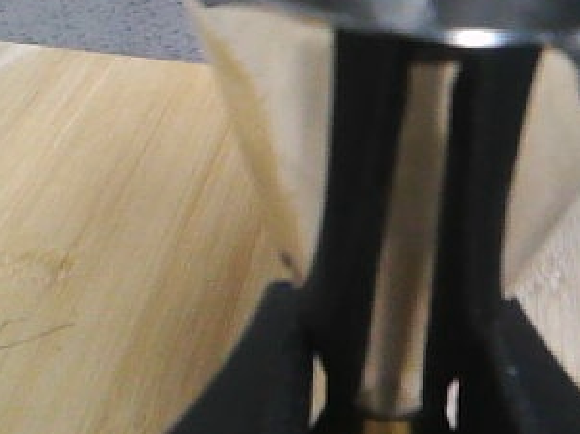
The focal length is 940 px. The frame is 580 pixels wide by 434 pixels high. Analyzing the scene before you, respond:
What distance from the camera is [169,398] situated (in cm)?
21.5

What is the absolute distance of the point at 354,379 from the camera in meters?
0.097

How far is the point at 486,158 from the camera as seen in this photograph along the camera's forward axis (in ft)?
0.220

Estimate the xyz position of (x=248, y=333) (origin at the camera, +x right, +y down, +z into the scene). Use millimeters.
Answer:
(-4, 12, 100)

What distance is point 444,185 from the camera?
69mm

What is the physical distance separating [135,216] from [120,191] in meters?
0.012

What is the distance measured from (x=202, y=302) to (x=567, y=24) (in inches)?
6.23

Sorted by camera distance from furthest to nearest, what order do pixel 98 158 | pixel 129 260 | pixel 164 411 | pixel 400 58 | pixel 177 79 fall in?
pixel 177 79
pixel 98 158
pixel 129 260
pixel 164 411
pixel 400 58

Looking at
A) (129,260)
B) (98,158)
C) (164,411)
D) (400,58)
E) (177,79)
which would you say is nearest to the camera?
(400,58)

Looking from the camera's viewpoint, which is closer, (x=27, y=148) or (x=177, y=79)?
(x=27, y=148)

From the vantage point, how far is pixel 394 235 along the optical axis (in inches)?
2.92

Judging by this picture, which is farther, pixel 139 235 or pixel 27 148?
pixel 27 148

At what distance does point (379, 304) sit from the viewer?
0.082 meters

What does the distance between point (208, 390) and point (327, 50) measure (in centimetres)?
4.1

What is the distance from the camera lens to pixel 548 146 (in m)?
0.068

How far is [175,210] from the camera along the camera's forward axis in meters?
0.262

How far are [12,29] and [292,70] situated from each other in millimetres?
334

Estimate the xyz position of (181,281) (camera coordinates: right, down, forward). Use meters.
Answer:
(-0.026, 0.015, 0.242)

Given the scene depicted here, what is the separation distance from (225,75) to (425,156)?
0.059ft

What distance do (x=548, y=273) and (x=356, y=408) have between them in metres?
0.165

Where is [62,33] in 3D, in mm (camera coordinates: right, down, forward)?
(-88, -72, 375)

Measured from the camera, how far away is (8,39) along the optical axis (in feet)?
1.214

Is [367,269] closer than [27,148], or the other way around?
[367,269]
